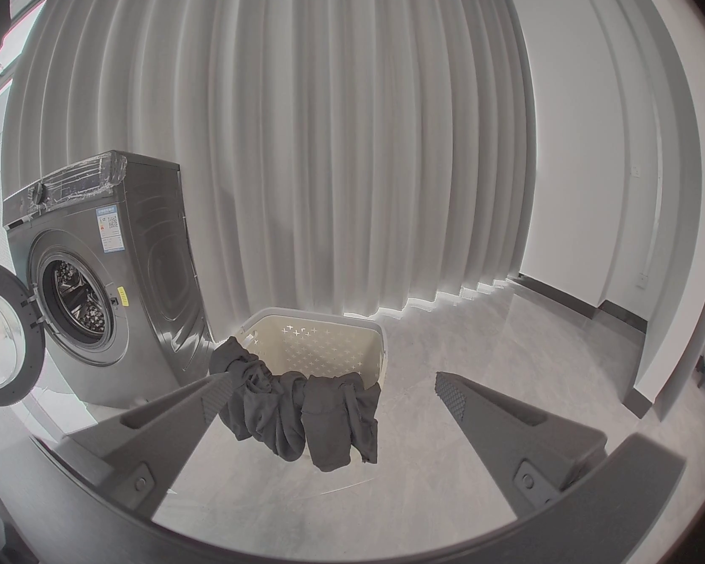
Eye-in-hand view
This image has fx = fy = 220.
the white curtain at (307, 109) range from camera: 28.8 inches
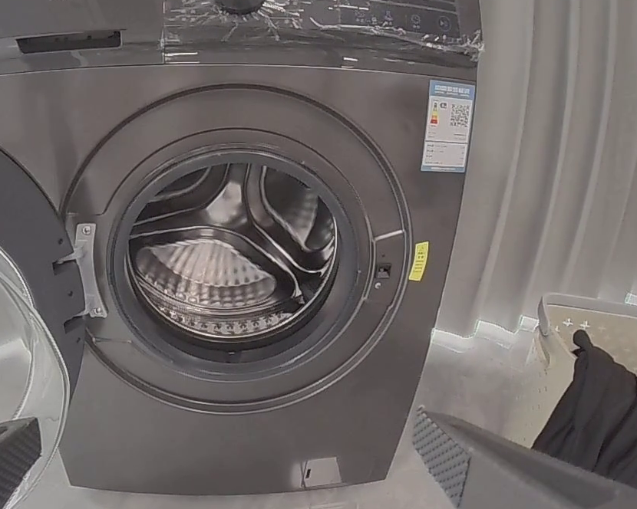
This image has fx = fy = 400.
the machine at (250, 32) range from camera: 14.6 inches
